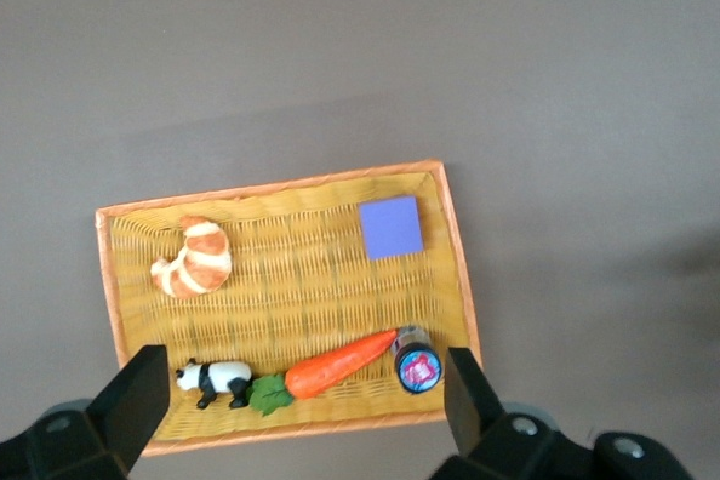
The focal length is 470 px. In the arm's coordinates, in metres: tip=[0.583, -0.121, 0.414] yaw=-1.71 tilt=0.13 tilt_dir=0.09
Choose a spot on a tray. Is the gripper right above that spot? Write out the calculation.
Tray: at (109, 289)
Where the gripper would land: (338, 260)
Gap right in the image ≈ -0.256 m
Gap up in the image ≈ -0.024 m
Image right, in the arm's axes = (cos(yaw), sin(yaw)) = (cos(-1.71), sin(-1.71)) = (-0.139, -0.990)
Image up, in the arm's axes = (-sin(yaw), cos(yaw)) = (0.990, -0.139)
Move = gap right × image right + gap up × image up = -0.256 × (-0.139, -0.990) + (-0.024) × (0.990, -0.139) = (0.012, 0.257) m
Goal = tip + move = (0.583, -0.121) + (0.012, 0.257) = (0.595, 0.136) m
Distance to move = √(0.012² + 0.257²) = 0.257 m
Lined up (within 0.02 m)? 0.257 ≥ 0.02, so no
